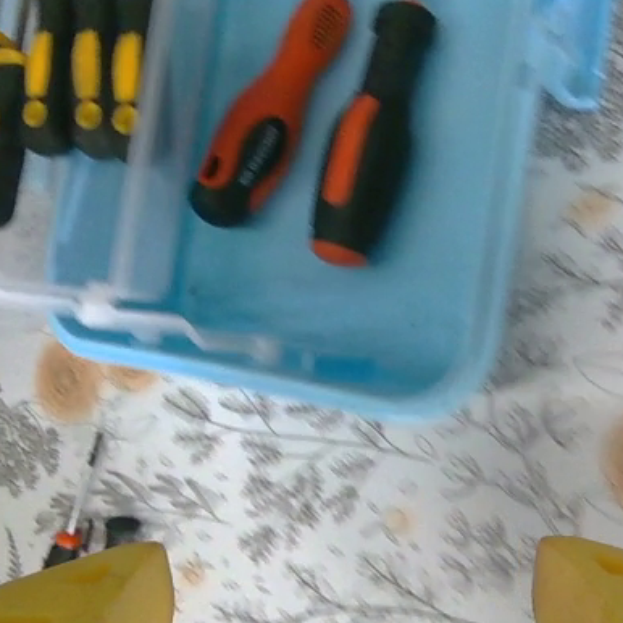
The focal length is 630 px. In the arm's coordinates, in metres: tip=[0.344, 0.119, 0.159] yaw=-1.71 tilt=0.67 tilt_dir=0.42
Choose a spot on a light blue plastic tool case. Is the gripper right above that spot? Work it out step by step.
Light blue plastic tool case: pixel (309, 317)
Where the gripper would land: (506, 470)
Gap right in the picture ≈ -0.074 m
Gap up in the picture ≈ 0.059 m
Picture right, in the arm's axes = (cos(yaw), sin(yaw)) = (cos(-1.71), sin(-1.71)) = (-0.139, -0.990)
Picture up, in the arm's axes = (-sin(yaw), cos(yaw)) = (0.990, -0.139)
Move = gap right · picture right + gap up · picture up = -0.074 · (-0.139, -0.990) + 0.059 · (0.990, -0.139) = (0.069, 0.065) m
Goal = tip + move = (0.344, 0.119) + (0.069, 0.065) = (0.413, 0.184) m
Length of the move = √(0.069² + 0.065²) = 0.095 m
Lined up (within 0.02 m)? 0.095 ≥ 0.02, so no
